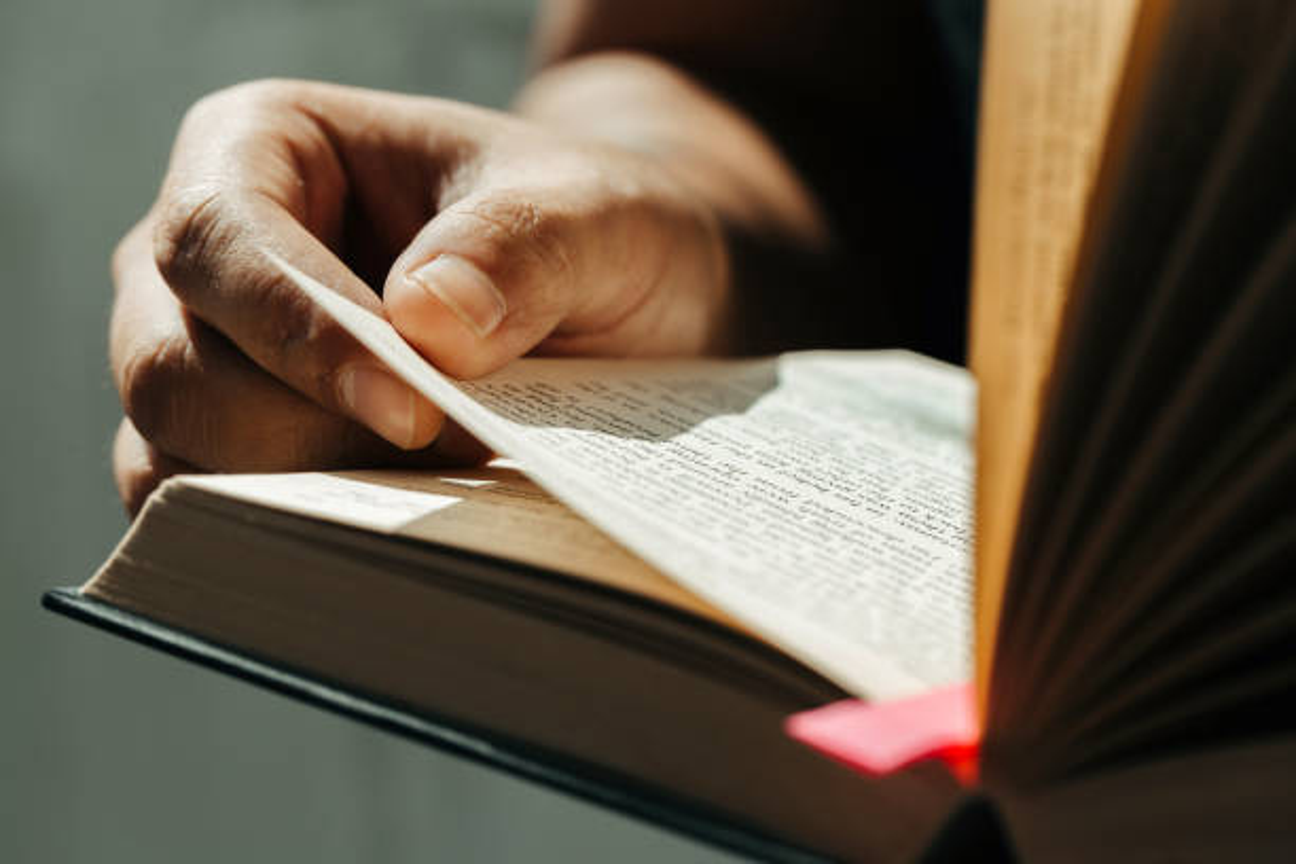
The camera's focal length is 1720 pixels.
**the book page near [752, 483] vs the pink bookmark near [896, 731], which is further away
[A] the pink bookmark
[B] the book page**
B

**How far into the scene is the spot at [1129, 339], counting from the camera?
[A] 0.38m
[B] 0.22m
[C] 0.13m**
B

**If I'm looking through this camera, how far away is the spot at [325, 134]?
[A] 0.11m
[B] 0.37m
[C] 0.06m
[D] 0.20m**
B

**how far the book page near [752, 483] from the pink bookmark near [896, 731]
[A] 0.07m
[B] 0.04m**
A

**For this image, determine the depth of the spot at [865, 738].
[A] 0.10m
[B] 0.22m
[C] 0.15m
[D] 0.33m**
B

